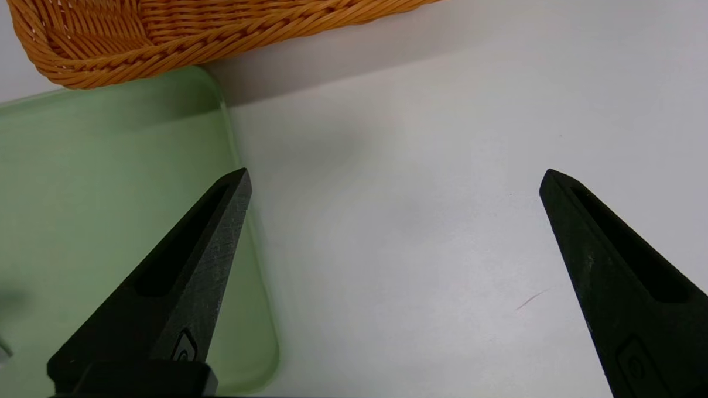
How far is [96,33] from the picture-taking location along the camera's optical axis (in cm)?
26.2

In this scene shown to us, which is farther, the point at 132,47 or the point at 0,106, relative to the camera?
the point at 0,106

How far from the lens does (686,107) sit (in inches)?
11.45

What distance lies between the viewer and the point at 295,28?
0.723 ft

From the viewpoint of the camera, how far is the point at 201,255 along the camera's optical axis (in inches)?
3.24

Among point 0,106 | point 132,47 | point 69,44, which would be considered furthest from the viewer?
point 0,106

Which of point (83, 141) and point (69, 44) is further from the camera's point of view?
point (83, 141)

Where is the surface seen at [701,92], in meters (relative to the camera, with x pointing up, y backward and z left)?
(0.084, -0.290, -0.273)

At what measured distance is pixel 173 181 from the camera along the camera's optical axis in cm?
31.1

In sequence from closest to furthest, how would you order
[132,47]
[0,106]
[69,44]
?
[69,44] < [132,47] < [0,106]

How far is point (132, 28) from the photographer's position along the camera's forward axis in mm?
291

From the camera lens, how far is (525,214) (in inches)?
11.74

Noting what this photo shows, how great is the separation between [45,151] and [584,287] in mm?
388

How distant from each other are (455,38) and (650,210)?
20.6 cm

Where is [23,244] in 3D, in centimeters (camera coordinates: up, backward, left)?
(-3.8, -31.8, 27.4)

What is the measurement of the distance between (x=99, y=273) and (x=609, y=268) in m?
0.356

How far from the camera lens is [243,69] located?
309mm

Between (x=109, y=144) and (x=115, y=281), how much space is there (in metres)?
0.112

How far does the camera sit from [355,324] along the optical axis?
0.306 m

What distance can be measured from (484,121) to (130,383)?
0.962 feet

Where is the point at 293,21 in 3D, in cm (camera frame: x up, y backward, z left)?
(10.2, -21.9, 3.5)

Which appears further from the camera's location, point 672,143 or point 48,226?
point 48,226

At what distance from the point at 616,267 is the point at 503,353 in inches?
10.08
